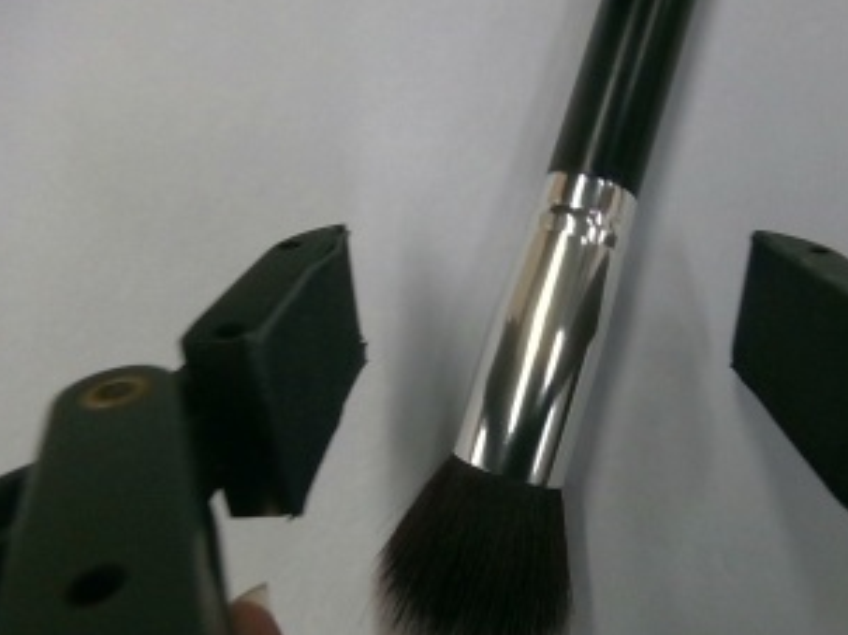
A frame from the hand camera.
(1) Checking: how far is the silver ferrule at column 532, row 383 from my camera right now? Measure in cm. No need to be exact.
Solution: around 10 cm
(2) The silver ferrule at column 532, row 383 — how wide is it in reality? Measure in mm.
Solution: around 18 mm
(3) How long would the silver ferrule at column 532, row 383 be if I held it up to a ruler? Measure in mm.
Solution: around 51 mm
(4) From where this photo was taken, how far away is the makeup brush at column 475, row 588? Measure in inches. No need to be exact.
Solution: around 4 in
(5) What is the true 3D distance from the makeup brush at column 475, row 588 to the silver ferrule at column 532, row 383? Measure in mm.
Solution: around 32 mm
